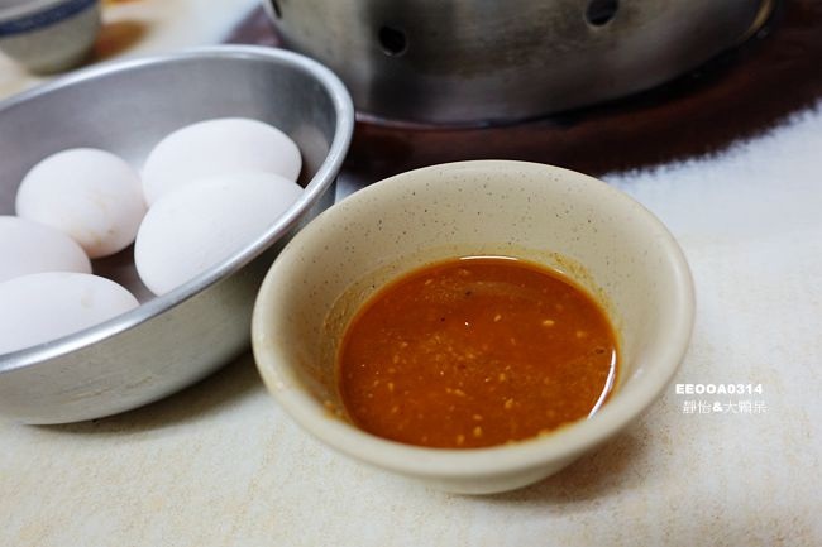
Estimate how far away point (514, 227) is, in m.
0.148
